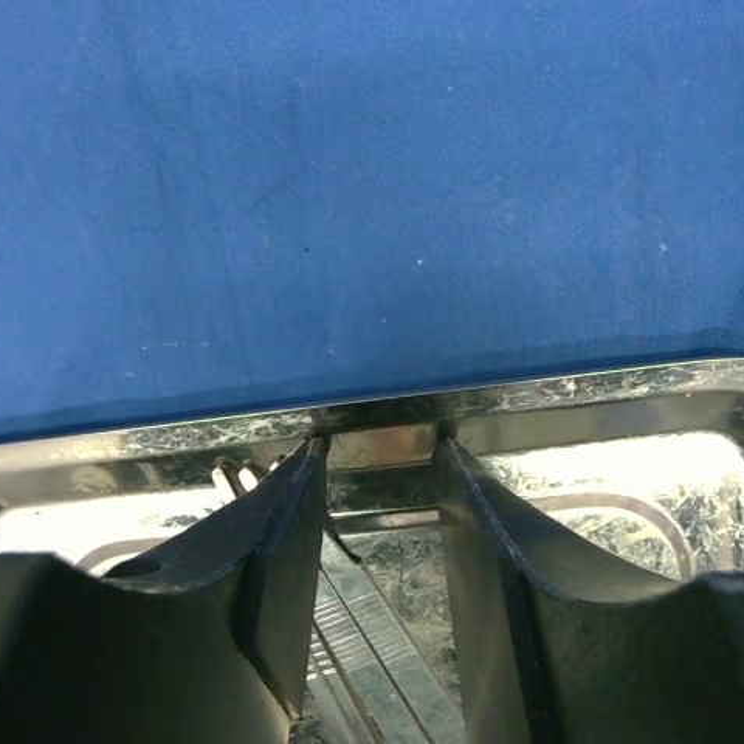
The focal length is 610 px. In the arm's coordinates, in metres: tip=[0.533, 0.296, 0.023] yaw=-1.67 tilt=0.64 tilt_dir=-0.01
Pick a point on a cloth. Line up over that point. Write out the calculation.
Cloth: at (179, 208)
Spot straight below the gripper: (380, 454)
Error right in the image ≈ -0.043 m
Error up in the image ≈ 0.058 m
Image right, in the arm's axes = (cos(yaw), sin(yaw)) = (cos(-1.67), sin(-1.67)) = (-0.099, -0.995)
Image up, in the arm's axes = (-sin(yaw), cos(yaw)) = (0.995, -0.099)
Move = error right · image right + error up · image up = -0.043 · (-0.099, -0.995) + 0.058 · (0.995, -0.099) = (0.062, 0.037) m
Goal = tip + move = (0.533, 0.296) + (0.062, 0.037) = (0.595, 0.333) m
Distance to move = √(0.062² + 0.037²) = 0.072 m
Lined up before moving (within 0.02 m)? 0.072 ≥ 0.02, so no
